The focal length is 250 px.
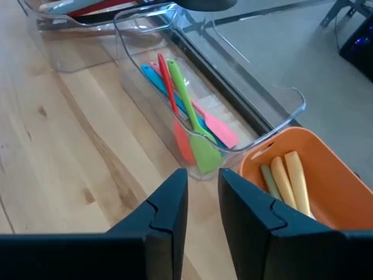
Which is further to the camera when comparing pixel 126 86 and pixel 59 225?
pixel 126 86

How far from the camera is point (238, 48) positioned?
6.837ft

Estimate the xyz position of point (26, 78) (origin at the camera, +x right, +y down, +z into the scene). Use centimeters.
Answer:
(-24.2, -9.3, 37.4)

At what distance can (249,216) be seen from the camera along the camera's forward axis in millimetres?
72

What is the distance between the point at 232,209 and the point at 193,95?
36.5 cm

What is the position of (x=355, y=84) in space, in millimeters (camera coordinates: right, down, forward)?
(1475, -485, 2201)

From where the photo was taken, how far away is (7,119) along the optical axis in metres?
0.33

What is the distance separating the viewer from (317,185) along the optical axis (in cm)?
36.5

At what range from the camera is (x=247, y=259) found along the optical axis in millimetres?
75

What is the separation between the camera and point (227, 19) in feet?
7.47

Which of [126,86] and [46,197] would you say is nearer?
[46,197]

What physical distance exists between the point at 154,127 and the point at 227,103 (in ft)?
0.47

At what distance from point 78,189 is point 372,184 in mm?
1868

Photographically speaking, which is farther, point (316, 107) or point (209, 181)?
point (316, 107)

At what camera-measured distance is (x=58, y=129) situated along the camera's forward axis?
1.123 ft

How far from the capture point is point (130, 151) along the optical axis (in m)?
0.35

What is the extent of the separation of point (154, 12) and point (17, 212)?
34.0 centimetres
